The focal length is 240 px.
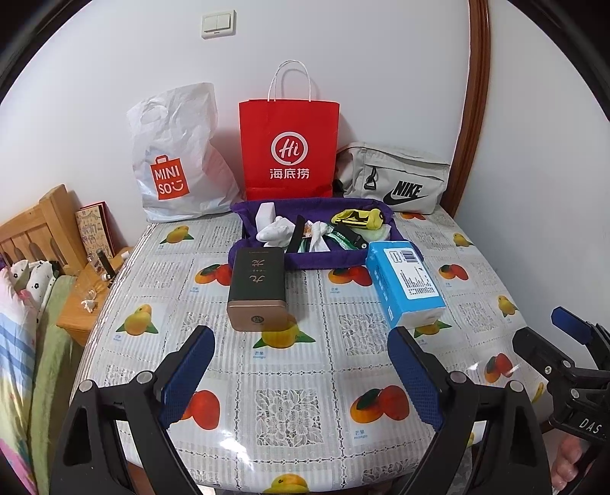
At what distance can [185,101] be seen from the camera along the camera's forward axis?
1.105ft

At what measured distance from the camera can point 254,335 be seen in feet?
1.085

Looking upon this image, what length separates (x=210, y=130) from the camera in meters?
0.404

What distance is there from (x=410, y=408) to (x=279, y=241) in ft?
1.186

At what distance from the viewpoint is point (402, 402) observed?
25.6cm

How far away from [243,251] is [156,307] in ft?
0.610

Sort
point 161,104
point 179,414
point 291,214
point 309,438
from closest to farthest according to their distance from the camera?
point 179,414, point 309,438, point 161,104, point 291,214

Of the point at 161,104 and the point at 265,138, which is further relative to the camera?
the point at 265,138

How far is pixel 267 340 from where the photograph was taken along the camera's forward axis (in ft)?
1.063

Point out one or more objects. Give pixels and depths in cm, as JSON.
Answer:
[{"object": "purple tray", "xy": [324, 260], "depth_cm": 41.8}]

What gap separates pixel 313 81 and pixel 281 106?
170 millimetres

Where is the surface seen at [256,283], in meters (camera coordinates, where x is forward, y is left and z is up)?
(0.321, 0.063, -0.026)

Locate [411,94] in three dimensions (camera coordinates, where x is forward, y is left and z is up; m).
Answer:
(0.513, -0.333, 0.518)

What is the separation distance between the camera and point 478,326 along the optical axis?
13.42 inches

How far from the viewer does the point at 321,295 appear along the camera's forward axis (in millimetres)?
394

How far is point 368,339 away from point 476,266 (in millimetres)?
381

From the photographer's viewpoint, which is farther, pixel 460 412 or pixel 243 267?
pixel 243 267

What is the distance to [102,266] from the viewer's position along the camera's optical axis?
1.965 feet
